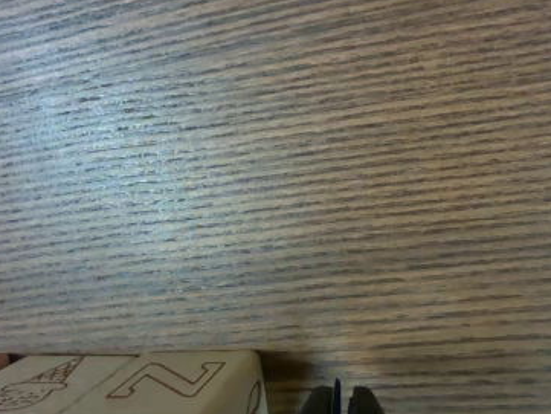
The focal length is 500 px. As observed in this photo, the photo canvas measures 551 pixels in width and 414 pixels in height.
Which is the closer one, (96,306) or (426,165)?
(426,165)

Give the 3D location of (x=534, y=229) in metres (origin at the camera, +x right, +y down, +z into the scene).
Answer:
(0.052, 0.004, 0.093)

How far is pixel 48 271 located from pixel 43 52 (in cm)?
5.1

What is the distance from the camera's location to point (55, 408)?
0.098 metres

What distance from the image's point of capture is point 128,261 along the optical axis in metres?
0.120

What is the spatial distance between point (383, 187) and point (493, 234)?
2.4 cm

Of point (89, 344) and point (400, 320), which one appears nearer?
point (400, 320)

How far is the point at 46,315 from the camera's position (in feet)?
0.422

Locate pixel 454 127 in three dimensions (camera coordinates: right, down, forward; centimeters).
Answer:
(3.6, -1.6, 9.5)

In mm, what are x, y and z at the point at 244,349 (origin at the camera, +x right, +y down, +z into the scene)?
(-7, 32, 114)

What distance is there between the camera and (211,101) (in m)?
0.110

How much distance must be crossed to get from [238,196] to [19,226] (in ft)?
0.186

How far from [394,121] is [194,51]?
45 millimetres

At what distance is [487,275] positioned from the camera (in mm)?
96

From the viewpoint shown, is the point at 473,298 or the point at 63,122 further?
the point at 63,122

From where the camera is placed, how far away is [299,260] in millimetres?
108

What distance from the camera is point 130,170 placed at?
117 millimetres

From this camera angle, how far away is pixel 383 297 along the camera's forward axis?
0.103m

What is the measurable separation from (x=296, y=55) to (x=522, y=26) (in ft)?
0.146

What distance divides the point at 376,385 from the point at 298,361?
0.018 m

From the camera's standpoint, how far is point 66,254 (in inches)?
4.92
